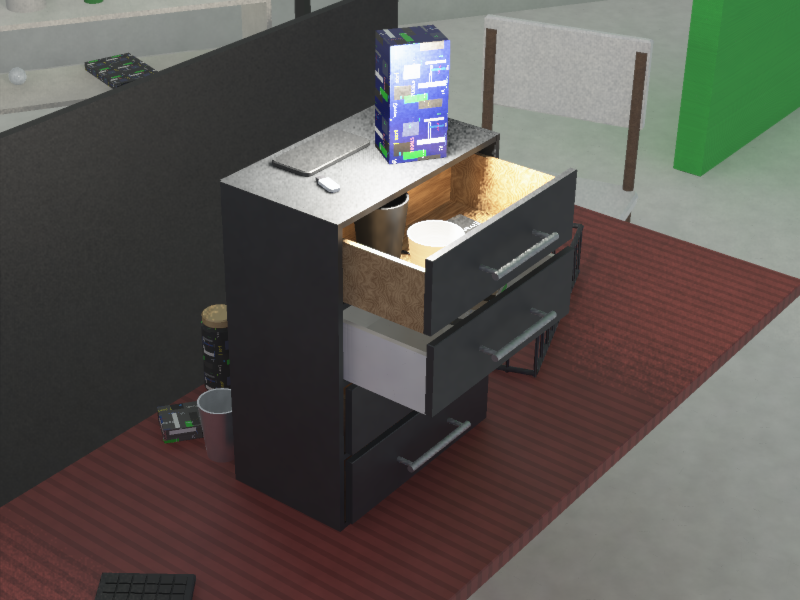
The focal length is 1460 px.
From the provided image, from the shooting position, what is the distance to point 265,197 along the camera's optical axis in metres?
1.944

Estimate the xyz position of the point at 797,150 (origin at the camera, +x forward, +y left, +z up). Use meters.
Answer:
(4.997, -1.360, 0.512)

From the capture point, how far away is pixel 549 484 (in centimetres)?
223.7

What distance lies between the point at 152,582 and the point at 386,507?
1.226 feet

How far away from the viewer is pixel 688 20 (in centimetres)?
613.9

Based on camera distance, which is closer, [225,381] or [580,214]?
[225,381]

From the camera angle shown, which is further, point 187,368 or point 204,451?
point 187,368

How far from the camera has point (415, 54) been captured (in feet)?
6.463

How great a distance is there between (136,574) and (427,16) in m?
4.358

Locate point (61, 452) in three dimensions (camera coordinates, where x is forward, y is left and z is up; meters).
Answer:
(2.773, 0.643, -0.290)

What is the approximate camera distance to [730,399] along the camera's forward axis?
144.31 inches

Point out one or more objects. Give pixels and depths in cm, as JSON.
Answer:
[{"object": "plug", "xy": [328, 184], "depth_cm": 196.5}, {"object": "cup", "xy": [217, 424], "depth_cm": 222.7}]

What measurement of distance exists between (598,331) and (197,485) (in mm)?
813

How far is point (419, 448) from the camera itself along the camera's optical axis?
7.285 feet

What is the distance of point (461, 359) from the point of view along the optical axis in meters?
1.950

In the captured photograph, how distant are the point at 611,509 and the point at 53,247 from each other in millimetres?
1405

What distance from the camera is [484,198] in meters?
2.176

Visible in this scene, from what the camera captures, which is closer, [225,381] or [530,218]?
[530,218]
